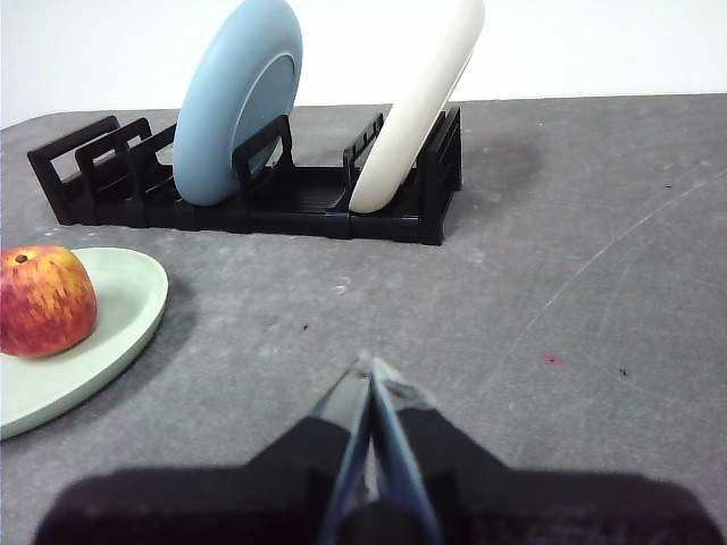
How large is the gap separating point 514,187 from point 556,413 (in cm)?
27.6

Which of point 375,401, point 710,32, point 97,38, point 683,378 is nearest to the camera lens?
point 375,401

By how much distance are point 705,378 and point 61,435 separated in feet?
1.166

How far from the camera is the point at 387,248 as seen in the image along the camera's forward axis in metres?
0.426

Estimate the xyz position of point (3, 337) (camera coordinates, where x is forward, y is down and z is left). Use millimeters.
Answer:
(316, 41, 227)

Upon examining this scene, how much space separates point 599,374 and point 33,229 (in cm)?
54.5

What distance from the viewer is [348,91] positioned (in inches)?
31.21

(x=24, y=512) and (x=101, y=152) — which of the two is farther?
(x=101, y=152)

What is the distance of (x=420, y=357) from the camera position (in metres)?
0.313

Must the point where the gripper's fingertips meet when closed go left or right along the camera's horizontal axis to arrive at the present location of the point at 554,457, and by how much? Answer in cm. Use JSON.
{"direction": "right", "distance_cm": 8.7}

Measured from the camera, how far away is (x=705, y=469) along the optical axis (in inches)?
9.11

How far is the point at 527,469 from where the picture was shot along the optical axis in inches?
9.54

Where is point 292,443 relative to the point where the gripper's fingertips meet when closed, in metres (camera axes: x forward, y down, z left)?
(-0.048, 0.003, 0.013)

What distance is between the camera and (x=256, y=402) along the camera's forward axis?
0.296 m

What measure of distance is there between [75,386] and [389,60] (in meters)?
0.622

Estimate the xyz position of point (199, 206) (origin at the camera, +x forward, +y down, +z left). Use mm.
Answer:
(477, -60, 161)

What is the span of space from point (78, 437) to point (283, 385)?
0.115 metres

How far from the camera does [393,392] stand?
10.8 centimetres

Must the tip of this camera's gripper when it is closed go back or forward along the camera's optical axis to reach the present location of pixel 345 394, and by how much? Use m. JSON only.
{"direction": "back", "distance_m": 0.028}

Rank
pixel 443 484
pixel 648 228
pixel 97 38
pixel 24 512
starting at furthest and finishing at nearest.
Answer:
pixel 97 38, pixel 648 228, pixel 24 512, pixel 443 484

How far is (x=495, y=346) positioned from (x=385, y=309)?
81 millimetres

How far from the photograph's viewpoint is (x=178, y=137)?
392mm

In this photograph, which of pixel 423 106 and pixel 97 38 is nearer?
pixel 423 106

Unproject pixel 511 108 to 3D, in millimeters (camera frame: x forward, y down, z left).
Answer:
(689, -218, -187)

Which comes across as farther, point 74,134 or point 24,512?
point 74,134

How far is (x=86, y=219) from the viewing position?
1.726 ft

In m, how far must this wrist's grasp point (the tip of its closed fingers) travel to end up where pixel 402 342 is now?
0.194
